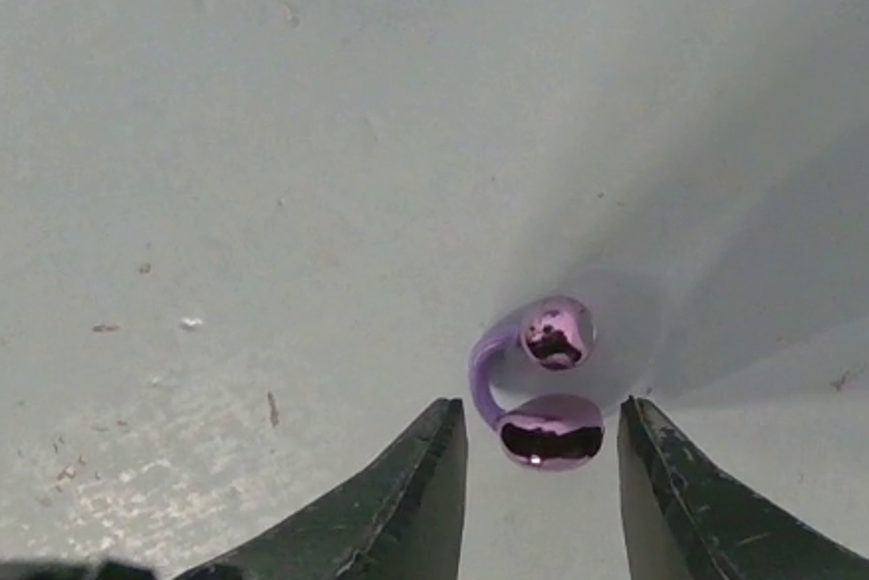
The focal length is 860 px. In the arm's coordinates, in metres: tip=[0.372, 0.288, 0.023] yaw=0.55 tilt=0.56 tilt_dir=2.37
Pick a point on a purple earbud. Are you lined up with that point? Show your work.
Purple earbud: pixel (552, 435)
Going straight down, the gripper lands at: (544, 407)
Gap right in the image ≈ 0.002 m
Gap up in the image ≈ -0.005 m
Image right, in the arm's axes = (cos(yaw), sin(yaw)) = (cos(0.55), sin(0.55)) = (0.853, 0.523)
Image up, in the arm's axes = (-sin(yaw), cos(yaw)) = (-0.523, 0.853)
Move = gap right · image right + gap up · image up = 0.002 · (0.853, 0.523) + (-0.005) · (-0.523, 0.853) = (0.004, -0.003) m
Target = tip + move = (0.372, 0.288) + (0.004, -0.003) = (0.376, 0.285) m
Distance to move = √(0.004² + (-0.003)²) = 0.005 m
Lined up (within 0.02 m)? 0.005 < 0.02, so yes
